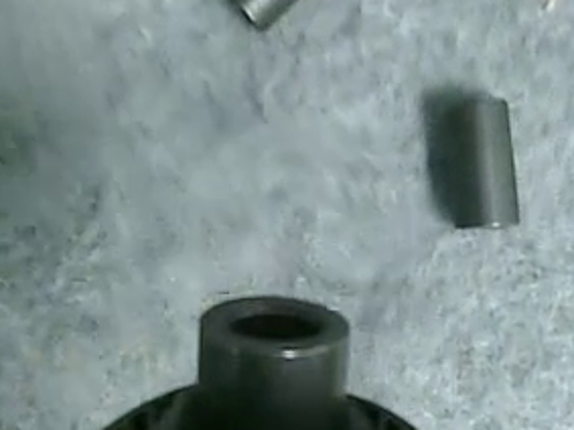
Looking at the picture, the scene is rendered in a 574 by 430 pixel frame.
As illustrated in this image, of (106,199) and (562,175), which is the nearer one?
(562,175)

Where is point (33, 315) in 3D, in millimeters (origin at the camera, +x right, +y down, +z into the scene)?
(-76, 30, 276)

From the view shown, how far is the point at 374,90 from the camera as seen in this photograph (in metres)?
0.262

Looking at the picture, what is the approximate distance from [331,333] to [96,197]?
170 millimetres

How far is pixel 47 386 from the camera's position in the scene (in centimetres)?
27.4

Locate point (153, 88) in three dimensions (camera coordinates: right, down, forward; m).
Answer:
(-0.039, -0.037, 0.272)

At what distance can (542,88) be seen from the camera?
9.97 inches

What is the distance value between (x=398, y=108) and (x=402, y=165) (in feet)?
0.053

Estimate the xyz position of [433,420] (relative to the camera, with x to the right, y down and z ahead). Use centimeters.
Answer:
(4.1, 5.9, 25.7)

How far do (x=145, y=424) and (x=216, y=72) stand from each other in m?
0.167

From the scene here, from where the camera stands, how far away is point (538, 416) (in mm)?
252

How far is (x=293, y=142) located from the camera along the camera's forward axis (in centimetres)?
26.5

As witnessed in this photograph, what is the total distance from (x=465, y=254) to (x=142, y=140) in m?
0.100

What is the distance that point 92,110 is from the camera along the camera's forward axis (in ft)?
0.903

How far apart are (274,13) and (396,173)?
0.056 metres

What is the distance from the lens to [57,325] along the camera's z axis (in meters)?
0.274

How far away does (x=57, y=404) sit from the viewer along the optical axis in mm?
274

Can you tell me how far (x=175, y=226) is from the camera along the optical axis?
27.0 cm

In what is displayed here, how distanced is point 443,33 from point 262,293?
90 mm
